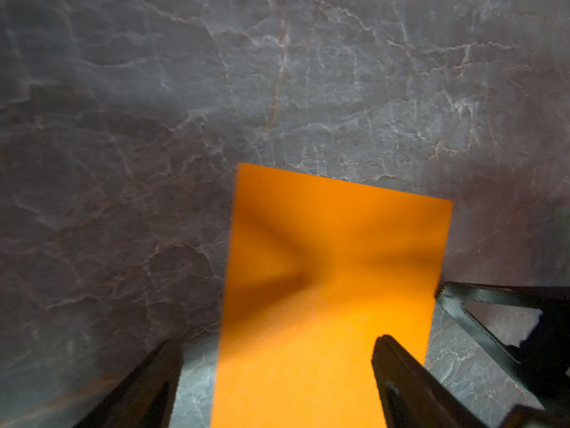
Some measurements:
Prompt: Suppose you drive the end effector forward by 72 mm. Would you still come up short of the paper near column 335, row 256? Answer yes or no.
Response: No

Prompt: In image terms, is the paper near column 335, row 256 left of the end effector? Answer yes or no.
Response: No

